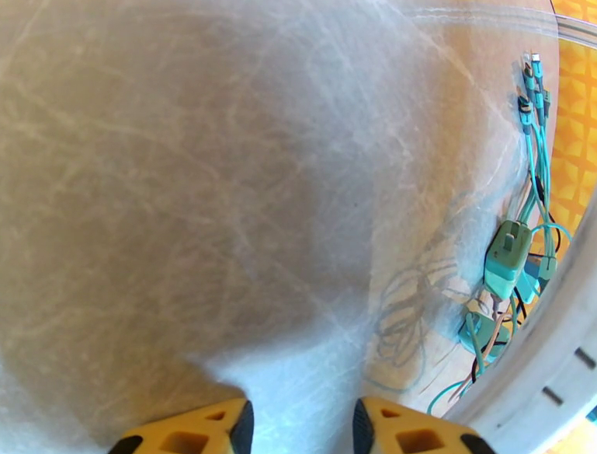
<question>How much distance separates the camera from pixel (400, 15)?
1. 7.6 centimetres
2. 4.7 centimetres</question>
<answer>1. 7.6 centimetres</answer>
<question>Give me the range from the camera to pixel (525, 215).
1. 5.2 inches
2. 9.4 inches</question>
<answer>2. 9.4 inches</answer>
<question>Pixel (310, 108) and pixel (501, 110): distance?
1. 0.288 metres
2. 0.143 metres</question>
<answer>2. 0.143 metres</answer>
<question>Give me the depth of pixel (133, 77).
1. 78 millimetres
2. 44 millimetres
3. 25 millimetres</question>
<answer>2. 44 millimetres</answer>
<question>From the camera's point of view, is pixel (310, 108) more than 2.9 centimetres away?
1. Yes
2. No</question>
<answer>1. Yes</answer>
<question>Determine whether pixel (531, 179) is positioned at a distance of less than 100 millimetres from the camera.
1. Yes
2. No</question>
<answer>2. No</answer>
